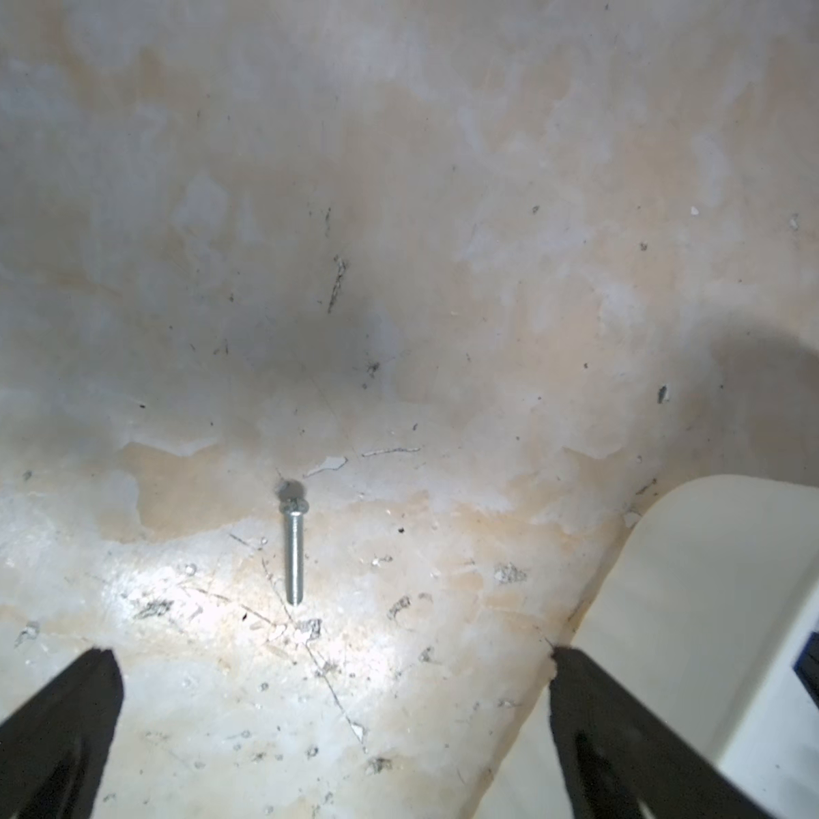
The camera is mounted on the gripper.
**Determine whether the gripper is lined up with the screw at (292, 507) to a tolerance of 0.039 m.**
yep

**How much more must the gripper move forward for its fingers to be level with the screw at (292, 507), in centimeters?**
5.4 cm

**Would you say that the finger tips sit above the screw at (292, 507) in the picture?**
nope

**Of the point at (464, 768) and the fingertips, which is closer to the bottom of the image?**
the point at (464, 768)

